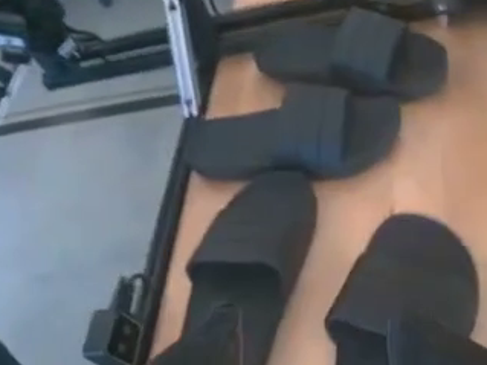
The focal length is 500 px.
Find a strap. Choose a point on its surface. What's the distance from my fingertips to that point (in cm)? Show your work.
Where the fingertips would meet: at (321, 336), depth ≈ 10.9 cm
Strap: at (370, 32), depth ≈ 56.1 cm
Forward = object depth - fingertip depth = 56.1 - 10.9 = 45.2 cm
Right of the fingertips ≈ 10.0 cm
Down from the fingertips ≈ -26.7 cm
Distance = √(forward² + right² + down²) = √(45.2² + 10.0² + (-26.7)²) = 53.4 cm
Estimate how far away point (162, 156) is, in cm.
189.8
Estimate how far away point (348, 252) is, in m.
0.480
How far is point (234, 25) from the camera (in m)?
0.704
